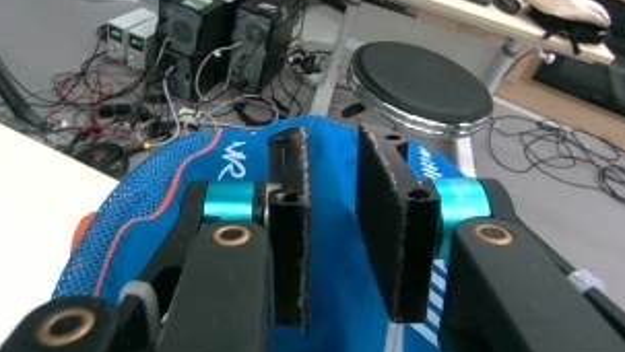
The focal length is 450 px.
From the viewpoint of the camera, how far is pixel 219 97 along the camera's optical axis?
1689 millimetres

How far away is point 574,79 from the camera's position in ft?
7.407

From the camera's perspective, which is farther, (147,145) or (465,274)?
(147,145)

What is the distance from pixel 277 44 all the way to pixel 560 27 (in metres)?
0.959

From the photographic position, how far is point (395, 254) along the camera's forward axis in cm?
8.5

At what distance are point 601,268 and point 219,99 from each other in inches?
57.23

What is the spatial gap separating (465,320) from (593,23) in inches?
55.61

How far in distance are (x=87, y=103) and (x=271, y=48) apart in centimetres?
68.9

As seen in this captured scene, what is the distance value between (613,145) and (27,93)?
102.99 inches

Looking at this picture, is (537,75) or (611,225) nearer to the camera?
(611,225)

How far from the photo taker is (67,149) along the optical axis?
51.40 inches

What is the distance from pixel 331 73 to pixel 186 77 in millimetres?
558

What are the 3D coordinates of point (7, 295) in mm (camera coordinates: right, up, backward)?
(-227, -89, -325)

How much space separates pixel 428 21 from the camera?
1.901 metres

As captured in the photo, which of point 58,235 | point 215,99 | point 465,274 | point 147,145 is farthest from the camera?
point 215,99

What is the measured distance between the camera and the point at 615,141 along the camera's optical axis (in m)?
2.304

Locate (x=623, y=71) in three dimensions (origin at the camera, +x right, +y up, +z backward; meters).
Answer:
(1.466, 0.500, -2.163)

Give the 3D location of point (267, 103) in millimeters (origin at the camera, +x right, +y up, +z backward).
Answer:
(-181, 286, -1751)

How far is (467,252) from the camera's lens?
0.066m

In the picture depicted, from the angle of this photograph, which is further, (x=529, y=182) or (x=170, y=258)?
(x=529, y=182)

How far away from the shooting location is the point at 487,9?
48.01 inches

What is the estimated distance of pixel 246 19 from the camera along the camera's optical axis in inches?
62.42

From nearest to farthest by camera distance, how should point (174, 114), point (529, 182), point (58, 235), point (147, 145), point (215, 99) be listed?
point (58, 235) → point (147, 145) → point (174, 114) → point (215, 99) → point (529, 182)
